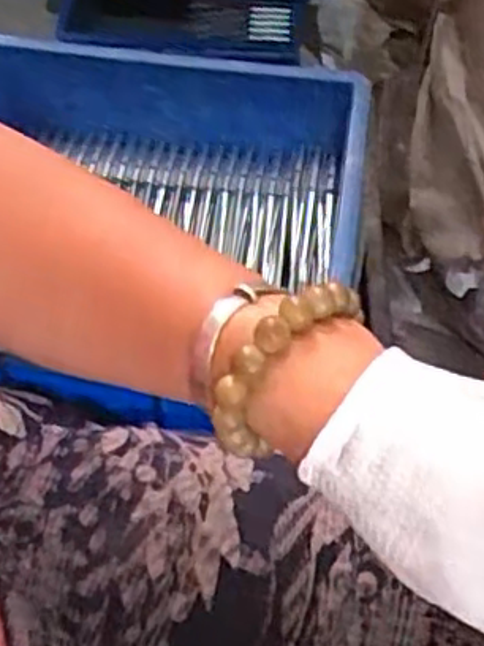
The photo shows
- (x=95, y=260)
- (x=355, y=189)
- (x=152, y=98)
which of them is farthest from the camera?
(x=152, y=98)

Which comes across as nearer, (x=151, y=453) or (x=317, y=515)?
(x=317, y=515)

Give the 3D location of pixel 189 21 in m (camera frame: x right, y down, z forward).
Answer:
(-0.071, -0.396, 1.132)

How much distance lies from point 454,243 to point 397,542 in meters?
0.661

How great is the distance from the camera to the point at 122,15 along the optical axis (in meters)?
1.154

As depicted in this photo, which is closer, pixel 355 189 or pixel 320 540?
pixel 320 540

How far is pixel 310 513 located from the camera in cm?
42.7

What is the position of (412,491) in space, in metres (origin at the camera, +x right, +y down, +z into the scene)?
(0.051, 0.049, 0.277)

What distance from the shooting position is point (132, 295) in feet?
1.074

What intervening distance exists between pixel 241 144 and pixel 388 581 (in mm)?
416

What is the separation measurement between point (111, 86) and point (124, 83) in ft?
0.039

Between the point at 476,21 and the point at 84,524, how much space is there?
755 mm

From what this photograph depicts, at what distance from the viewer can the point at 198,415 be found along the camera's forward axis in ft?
1.786

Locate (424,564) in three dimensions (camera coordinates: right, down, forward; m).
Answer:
(0.055, 0.071, 0.279)

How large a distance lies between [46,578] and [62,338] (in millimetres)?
146

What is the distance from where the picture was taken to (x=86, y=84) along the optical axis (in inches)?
28.18

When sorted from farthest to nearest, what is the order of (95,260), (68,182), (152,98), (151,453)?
(152,98)
(151,453)
(68,182)
(95,260)

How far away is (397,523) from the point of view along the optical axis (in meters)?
0.281

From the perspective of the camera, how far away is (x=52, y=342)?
363 mm

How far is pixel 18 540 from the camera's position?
1.502 ft

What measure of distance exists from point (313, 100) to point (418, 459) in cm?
46.0

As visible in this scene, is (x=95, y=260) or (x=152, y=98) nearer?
(x=95, y=260)

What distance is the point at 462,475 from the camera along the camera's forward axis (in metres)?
0.272
